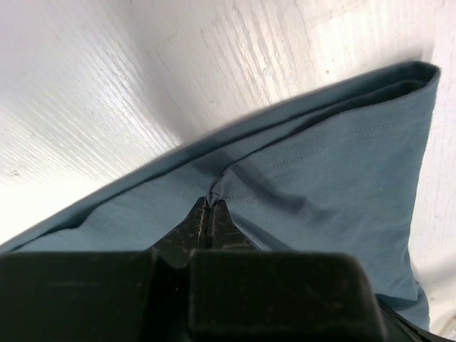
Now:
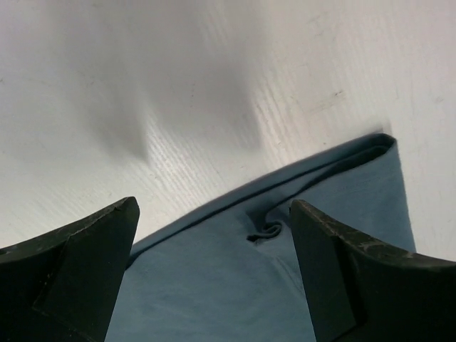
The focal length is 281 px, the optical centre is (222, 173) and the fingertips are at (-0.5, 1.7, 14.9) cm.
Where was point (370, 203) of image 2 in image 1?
[379, 154]
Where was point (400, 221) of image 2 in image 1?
[407, 179]
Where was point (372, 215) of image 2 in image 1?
[378, 168]
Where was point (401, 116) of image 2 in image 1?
[446, 36]
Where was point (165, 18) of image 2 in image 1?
out of view
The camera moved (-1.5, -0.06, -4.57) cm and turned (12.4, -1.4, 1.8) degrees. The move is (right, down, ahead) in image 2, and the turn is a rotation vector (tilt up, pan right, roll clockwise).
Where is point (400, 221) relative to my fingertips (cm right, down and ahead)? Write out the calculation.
In image 1: (407, 179)
Lens distortion: small
Without the rotation = (407, 179) rotated by (-12.4, 1.4, -1.8) degrees = (423, 235)
Disparity in x = 423 - 400 = 23 px
Pixels from centre = 423 - 222 = 201 px
Depth = (focal length * move right - pixels from centre * move ahead) / disparity = (281 * (-1.5) - 201 * (-4.57)) / 23 = (-421.5 - (-918.57)) / 23 = 497.07 / 23 = 21.6 cm
Right of the camera ~ 13.9 cm
Down from the camera ~ 3.8 cm
Offset = (right, down, depth) - fingertips = (13.9, 3.8, 21.6) - (-0.5, 1.7, 14.9) = (14.4, 2.1, 6.7) cm
Between the fingers? no
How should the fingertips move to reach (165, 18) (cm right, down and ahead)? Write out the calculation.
In image 1: out of view, so can't triangulate
Depth ~ 13.5 cm
Right of the camera ~ -2.8 cm
Down from the camera ~ -7.6 cm
Offset = (right, down, depth) - fingertips = (-2.8, -7.6, 13.5) - (-0.5, 1.7, 14.9) = (-2.3, -9.3, -1.4) cm
Between the fingers? no
